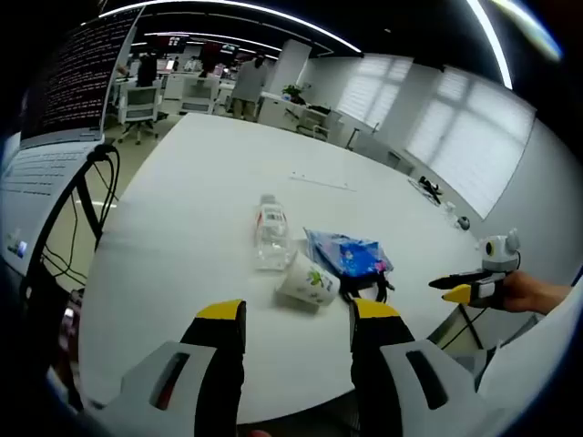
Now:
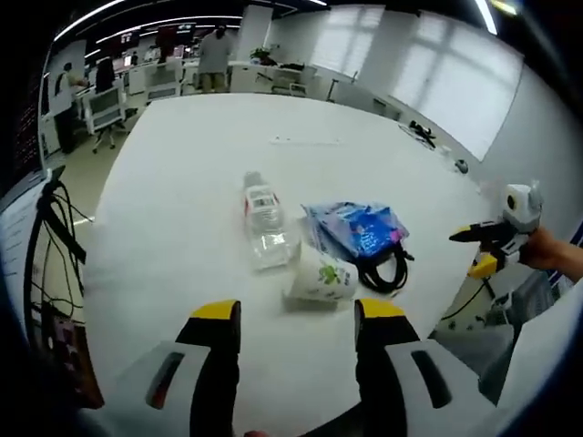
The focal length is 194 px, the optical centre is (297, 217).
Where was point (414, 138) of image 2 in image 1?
[421, 193]
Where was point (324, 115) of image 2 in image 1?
[339, 160]
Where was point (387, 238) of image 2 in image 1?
[371, 266]
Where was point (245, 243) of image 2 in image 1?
[252, 247]
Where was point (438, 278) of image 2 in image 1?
[418, 312]
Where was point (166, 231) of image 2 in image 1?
[188, 222]
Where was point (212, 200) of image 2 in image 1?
[231, 209]
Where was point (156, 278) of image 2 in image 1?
[171, 254]
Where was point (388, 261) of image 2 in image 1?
[371, 288]
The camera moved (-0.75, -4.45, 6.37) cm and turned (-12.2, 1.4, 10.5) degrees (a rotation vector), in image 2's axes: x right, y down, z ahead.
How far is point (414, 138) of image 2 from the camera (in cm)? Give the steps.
Match in image 1: (421, 193)
Lens distortion: too large to triangulate
Depth ≈ 120.1 cm
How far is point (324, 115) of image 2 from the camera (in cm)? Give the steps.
Match in image 1: (339, 160)
Lens distortion: too large to triangulate
Depth ≈ 84.0 cm
